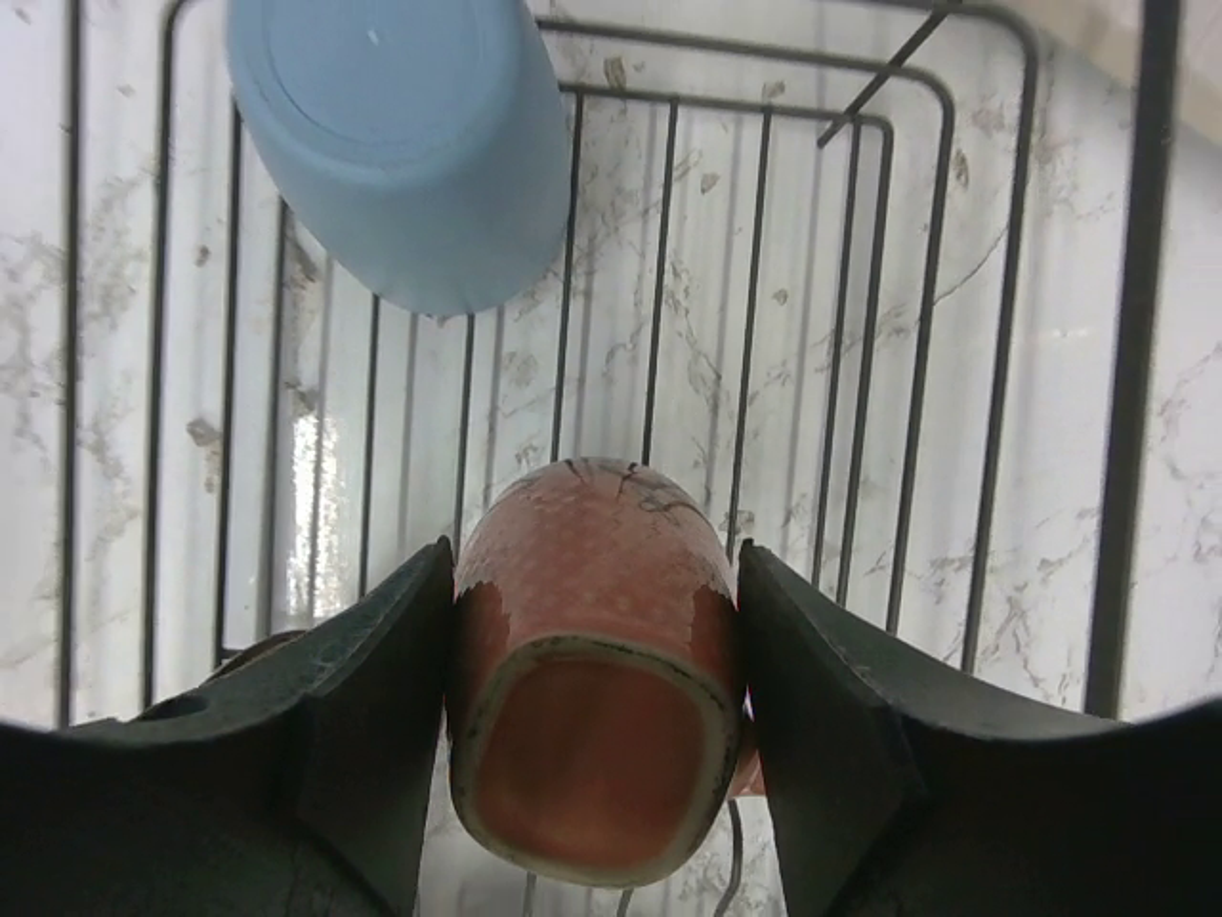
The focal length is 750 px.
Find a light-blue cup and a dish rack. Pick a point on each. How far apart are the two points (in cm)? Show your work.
Light-blue cup: pixel (405, 119), depth ≈ 13.1 cm
Dish rack: pixel (728, 272), depth ≈ 26.5 cm
Gap across the image ≈ 7.9 cm
Depth gap = 26.5 - 13.1 = 13.4 cm
Distance = √(gap across the image² + depth gap²) = √(7.9² + 13.4²) = 15.6 cm
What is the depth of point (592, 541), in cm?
13.9
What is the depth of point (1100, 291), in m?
0.275
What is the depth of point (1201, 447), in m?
0.282
